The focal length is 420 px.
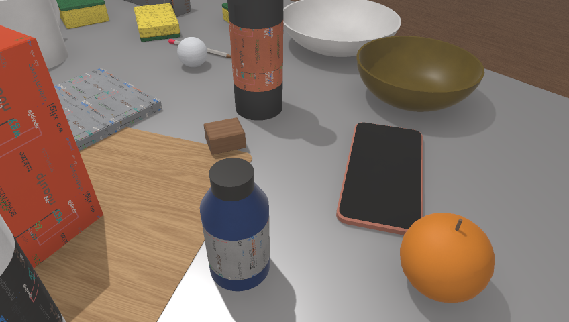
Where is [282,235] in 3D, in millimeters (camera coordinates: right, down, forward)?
(-2, 66, 371)

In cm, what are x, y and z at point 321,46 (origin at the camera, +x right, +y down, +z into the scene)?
(5.2, -16.4, 59.7)

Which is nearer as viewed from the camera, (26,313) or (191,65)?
(26,313)

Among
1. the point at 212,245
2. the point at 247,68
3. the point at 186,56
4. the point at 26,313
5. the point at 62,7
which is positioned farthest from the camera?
the point at 62,7

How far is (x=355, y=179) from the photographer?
0.42 metres

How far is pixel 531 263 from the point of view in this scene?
0.35 m

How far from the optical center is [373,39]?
0.58 m

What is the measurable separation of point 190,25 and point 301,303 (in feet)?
1.87

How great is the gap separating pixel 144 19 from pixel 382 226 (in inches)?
21.22

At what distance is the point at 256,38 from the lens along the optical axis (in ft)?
1.45

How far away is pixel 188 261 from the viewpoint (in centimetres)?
34.6

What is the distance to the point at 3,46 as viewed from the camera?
264mm

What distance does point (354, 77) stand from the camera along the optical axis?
597 mm

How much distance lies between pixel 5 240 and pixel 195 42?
17.12 inches

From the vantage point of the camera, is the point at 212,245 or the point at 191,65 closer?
the point at 212,245

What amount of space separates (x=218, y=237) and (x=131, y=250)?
0.358ft

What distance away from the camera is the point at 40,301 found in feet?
0.76

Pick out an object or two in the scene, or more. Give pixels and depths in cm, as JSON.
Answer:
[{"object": "bowl", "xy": [418, 72], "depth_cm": 58.6}, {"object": "sponge", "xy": [156, 22], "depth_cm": 68.1}, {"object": "phone", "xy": [383, 179], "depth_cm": 41.7}, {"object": "ball", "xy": [192, 51], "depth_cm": 58.4}]
